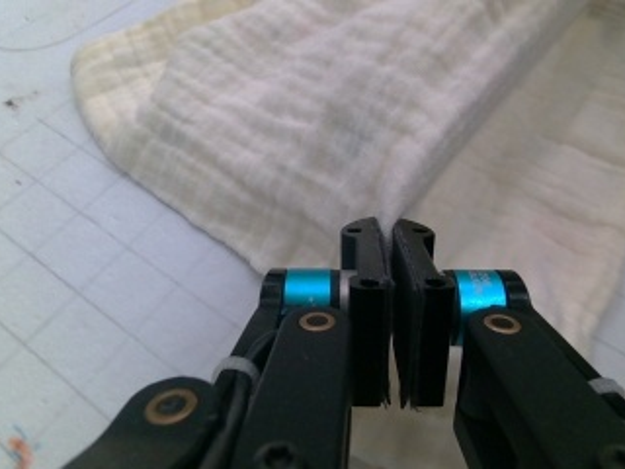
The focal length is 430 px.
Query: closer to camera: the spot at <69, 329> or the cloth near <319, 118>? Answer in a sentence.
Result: Comparing the spot at <69, 329> with the cloth near <319, 118>, the nearer to the camera is the spot at <69, 329>.
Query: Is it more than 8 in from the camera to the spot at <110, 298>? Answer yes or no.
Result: no
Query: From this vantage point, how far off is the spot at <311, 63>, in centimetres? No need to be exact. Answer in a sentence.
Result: Seen from the camera, the spot at <311, 63> lies at a depth of 17 cm.
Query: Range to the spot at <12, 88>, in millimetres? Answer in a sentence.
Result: Looking through the camera, the spot at <12, 88> is about 187 mm away.
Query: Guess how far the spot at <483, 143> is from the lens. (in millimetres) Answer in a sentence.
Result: The depth of the spot at <483, 143> is 164 mm.
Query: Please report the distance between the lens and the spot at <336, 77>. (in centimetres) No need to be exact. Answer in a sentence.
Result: The distance from the camera to the spot at <336, 77> is 16 cm.
